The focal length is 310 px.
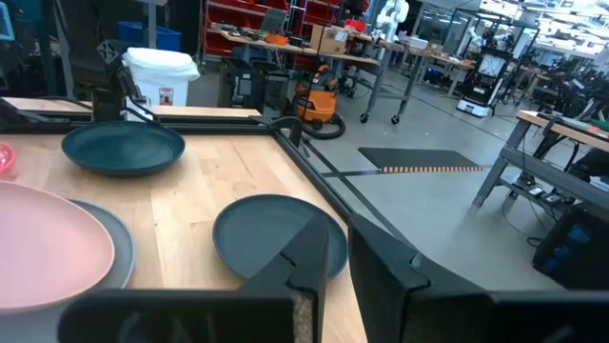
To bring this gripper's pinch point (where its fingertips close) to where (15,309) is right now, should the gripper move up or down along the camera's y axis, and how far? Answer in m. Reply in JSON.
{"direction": "down", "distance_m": 0.100}

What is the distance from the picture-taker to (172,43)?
3.228m

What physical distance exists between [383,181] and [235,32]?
1952 mm

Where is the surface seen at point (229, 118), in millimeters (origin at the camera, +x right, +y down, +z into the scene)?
(-192, -137, 781)

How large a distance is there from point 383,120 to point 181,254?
3855 mm

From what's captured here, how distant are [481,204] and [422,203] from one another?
1.959ft

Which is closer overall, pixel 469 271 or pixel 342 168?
pixel 469 271

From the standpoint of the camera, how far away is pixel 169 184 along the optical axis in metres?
0.515

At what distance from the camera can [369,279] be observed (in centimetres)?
8.0

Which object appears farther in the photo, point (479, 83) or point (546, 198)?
point (479, 83)

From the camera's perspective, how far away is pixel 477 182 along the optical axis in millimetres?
2950

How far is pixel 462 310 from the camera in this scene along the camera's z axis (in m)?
0.041

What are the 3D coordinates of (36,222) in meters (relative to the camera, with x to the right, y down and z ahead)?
(-0.311, 0.057, 0.352)

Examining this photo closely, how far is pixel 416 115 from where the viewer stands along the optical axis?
15.045 ft

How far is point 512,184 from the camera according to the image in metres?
2.510

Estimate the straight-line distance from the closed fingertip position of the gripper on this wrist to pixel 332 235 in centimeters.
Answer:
38.0

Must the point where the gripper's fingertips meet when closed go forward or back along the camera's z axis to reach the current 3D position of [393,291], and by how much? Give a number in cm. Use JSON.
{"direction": "back", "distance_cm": 4.5}

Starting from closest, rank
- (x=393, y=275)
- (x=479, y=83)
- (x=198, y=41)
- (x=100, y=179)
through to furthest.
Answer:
(x=393, y=275)
(x=100, y=179)
(x=198, y=41)
(x=479, y=83)

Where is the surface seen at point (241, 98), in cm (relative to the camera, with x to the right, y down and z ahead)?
(-59.4, -68.5, 284.6)

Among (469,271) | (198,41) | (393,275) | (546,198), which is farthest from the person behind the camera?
(198,41)

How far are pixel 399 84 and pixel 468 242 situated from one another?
3785 millimetres

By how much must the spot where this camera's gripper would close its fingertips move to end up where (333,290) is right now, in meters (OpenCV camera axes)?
(0.026, 0.133, 0.288)

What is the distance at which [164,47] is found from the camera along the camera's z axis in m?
3.197

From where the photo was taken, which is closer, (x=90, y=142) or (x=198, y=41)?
(x=90, y=142)

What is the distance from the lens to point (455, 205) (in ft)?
8.088

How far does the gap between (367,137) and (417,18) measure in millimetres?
2848

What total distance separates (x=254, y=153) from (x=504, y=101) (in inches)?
236.61
